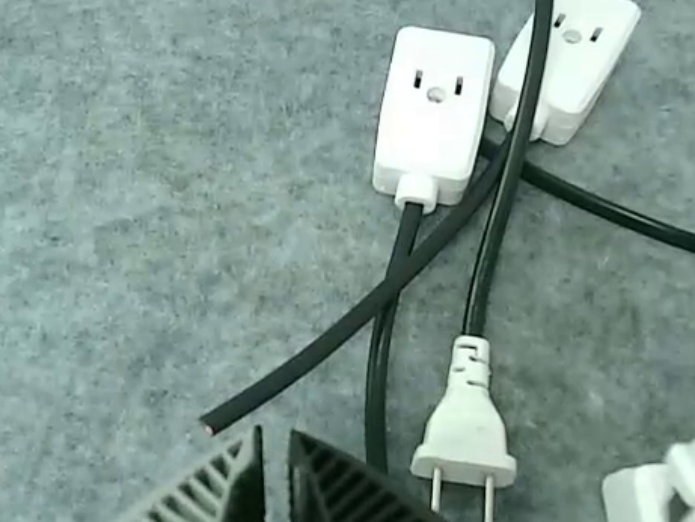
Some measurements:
The object referred to as the white plug located at (440, 71) is roughly 4.5 centimeters long.
In reality, the white plug located at (440, 71) is 2.5 centimeters wide.
